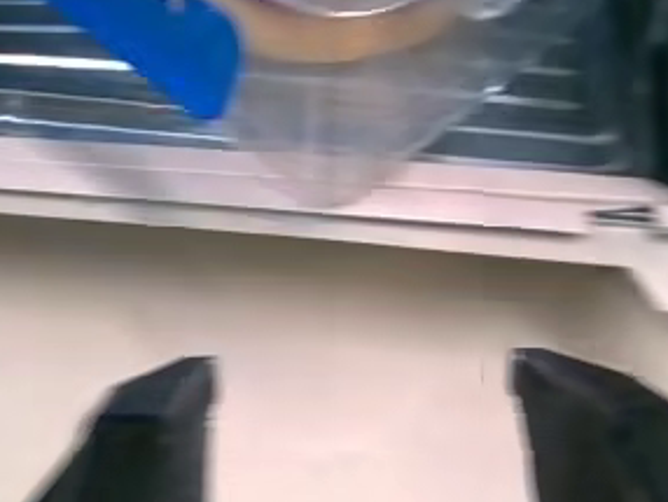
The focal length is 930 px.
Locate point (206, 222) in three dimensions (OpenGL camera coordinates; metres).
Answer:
(-0.031, 0.007, -0.227)

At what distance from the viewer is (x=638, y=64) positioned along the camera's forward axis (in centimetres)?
25.5

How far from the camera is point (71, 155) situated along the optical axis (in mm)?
239

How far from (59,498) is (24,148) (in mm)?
189

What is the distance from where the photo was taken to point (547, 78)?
26.6 centimetres

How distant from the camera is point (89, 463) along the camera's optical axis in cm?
7.1

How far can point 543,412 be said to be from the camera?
0.299 feet

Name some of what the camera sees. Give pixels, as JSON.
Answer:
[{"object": "wire rack", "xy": [5, 57]}]

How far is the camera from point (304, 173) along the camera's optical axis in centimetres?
21.7

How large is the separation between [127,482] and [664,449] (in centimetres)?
4.2

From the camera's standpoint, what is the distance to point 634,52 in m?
0.259

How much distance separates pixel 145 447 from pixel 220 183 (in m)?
0.161

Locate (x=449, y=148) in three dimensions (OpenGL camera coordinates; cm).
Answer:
(2.9, 2.6, -24.0)

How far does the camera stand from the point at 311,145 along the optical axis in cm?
21.0
